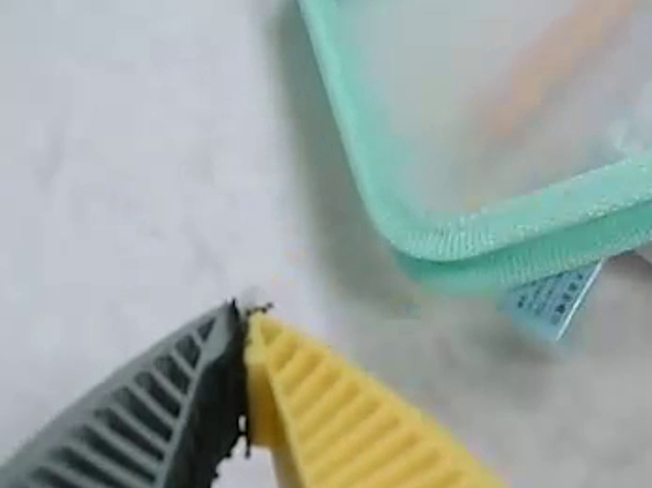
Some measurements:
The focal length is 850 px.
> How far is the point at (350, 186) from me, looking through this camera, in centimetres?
23.1
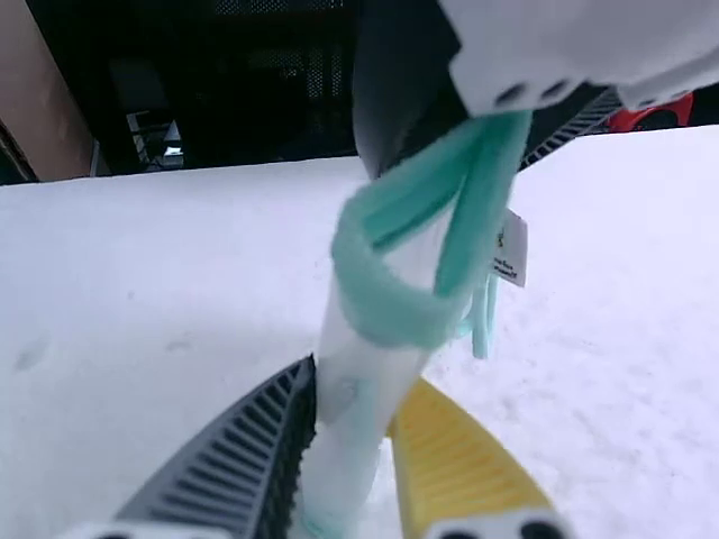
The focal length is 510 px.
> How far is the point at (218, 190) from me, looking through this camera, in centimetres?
46.9
